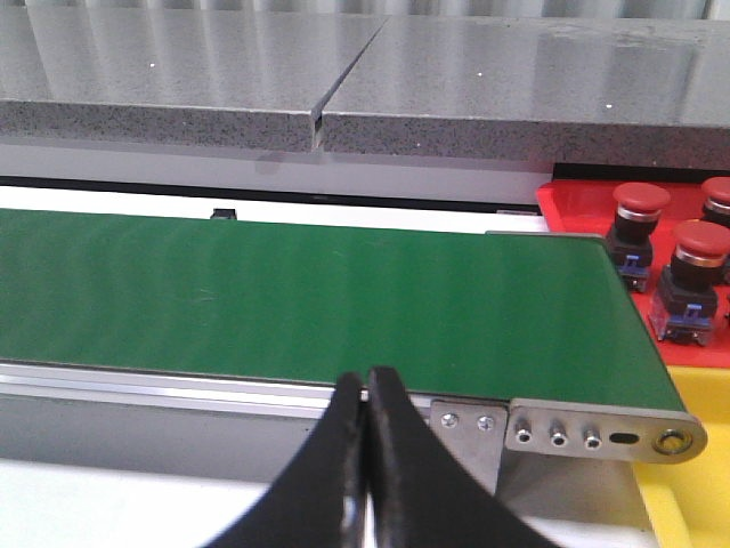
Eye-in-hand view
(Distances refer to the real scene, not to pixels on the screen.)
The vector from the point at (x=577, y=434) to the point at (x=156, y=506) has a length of 202 mm.
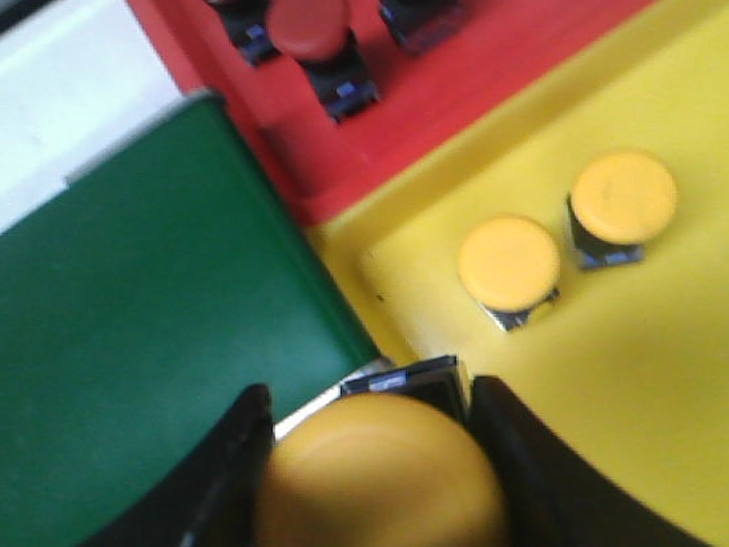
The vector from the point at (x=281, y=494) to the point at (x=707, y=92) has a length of 315 mm.
